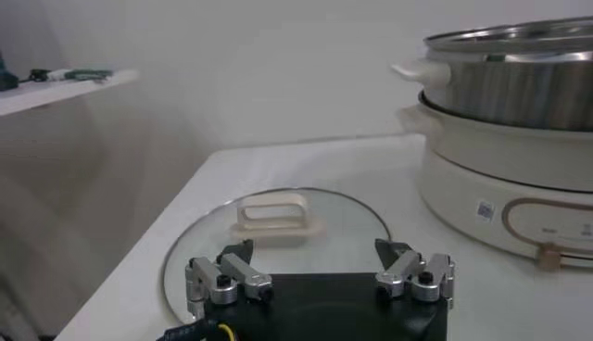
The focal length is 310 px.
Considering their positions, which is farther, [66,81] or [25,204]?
[25,204]

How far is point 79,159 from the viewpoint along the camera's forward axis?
80.4 cm

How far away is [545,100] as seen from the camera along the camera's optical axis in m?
0.25

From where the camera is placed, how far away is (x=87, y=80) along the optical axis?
47.1 centimetres

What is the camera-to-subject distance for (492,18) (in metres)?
0.59

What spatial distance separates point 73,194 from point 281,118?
635 millimetres

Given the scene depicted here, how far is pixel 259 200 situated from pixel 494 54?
0.909 ft

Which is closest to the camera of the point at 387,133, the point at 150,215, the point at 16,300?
the point at 387,133

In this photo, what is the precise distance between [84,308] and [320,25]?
1.995ft

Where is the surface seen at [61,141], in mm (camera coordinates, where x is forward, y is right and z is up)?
(783, -608, 88)

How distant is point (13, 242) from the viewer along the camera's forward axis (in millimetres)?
951

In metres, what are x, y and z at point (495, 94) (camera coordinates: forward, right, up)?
(0.278, 0.182, 0.074)

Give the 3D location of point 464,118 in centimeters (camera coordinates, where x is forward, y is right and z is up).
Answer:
(30.8, 17.0, 5.8)

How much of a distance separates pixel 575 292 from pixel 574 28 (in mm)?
364

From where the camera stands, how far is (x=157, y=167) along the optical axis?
79.9 cm

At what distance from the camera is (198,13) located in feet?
2.08

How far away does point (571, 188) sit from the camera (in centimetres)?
26.6

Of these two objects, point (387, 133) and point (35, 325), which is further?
point (35, 325)

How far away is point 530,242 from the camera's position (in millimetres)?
302

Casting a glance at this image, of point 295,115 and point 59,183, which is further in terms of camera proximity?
point 59,183

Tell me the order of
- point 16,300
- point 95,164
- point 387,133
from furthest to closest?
point 16,300 > point 95,164 > point 387,133

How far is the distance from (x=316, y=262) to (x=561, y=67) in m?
0.29

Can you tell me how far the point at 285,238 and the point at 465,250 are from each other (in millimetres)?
215
